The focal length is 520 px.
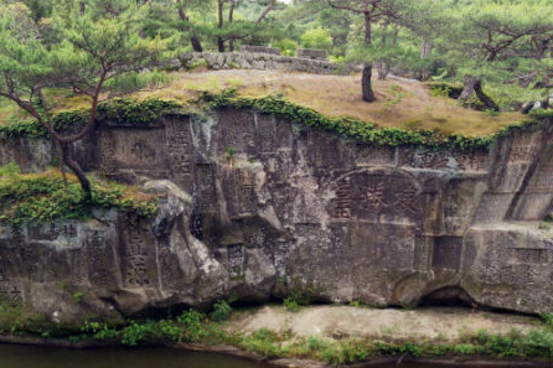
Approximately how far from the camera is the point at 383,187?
1364 centimetres

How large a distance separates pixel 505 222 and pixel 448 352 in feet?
12.7

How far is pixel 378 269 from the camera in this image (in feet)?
45.2

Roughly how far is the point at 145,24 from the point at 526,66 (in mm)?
10659

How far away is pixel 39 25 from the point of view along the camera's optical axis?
13.4 metres

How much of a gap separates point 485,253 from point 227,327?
22.7 feet

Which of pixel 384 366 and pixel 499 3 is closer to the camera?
pixel 384 366

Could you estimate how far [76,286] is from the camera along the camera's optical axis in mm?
12867

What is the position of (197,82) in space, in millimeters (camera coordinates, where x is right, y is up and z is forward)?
(-2213, 2842, 14699)

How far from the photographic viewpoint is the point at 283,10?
17.8 m

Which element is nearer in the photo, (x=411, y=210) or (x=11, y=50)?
(x=11, y=50)

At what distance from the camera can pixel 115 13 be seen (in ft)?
45.9

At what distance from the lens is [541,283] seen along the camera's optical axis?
13290 mm

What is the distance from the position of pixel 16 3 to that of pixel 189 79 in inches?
202

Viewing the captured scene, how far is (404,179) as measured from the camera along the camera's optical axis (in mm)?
13535

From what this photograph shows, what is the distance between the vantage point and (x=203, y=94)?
45.8 feet

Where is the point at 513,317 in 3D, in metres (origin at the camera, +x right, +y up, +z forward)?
(6.00, -3.39, 13.33)

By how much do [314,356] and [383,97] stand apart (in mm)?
7755

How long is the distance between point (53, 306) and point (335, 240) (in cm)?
738

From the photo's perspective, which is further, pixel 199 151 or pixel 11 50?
pixel 199 151

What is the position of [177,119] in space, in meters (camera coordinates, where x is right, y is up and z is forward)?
(-2.58, 1.68, 13.67)
